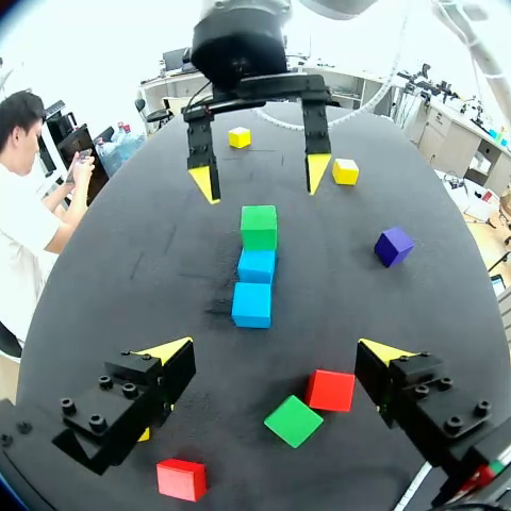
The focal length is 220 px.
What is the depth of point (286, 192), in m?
0.306
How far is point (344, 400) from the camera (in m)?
0.134
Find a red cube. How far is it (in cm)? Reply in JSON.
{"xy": [331, 389], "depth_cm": 14.0}
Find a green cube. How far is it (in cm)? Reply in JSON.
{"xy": [293, 421], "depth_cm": 12.6}
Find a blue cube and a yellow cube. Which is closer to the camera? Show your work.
Blue cube: pixel (250, 313), depth ≈ 17.3 cm
Yellow cube: pixel (345, 170), depth ≈ 29.9 cm
Depths: 17.3 < 29.9
Answer: blue cube
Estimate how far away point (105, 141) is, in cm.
142.6
